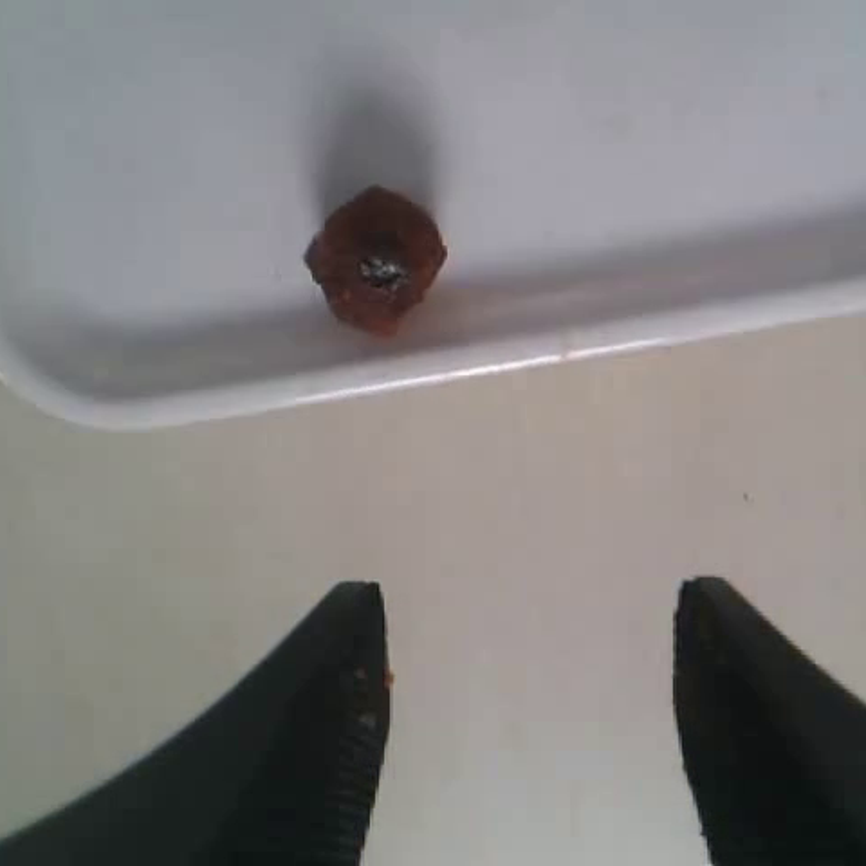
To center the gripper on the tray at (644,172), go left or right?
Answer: Right.
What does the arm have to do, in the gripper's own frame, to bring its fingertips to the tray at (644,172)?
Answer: Right by 2.3 cm, up by 5.4 cm and forward by 7.8 cm.
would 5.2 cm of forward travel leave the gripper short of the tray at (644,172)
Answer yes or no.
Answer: Yes.
